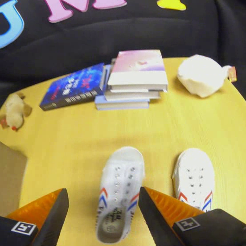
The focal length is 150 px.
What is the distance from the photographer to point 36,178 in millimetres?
331

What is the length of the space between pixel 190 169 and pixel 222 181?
0.103 meters

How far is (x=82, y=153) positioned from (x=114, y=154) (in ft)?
0.325

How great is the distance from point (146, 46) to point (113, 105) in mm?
456

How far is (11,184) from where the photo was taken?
27.9 centimetres

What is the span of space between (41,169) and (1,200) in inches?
6.54

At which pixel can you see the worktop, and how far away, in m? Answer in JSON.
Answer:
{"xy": [82, 140], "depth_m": 0.392}

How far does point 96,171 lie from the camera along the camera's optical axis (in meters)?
0.325

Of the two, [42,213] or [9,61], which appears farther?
[9,61]

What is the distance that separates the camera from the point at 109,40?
1.957 feet

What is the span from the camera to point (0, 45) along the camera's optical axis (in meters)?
0.461

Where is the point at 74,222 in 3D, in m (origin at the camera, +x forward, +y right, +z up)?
(0.243, -0.101, -0.256)

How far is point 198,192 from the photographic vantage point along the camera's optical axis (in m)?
0.224

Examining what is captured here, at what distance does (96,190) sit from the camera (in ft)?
0.964

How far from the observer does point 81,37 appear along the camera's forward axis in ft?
1.845

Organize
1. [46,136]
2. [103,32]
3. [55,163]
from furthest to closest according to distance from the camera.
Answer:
[103,32]
[46,136]
[55,163]

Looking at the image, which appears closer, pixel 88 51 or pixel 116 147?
pixel 116 147

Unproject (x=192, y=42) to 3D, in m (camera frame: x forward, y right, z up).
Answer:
(0.607, 0.392, 0.499)
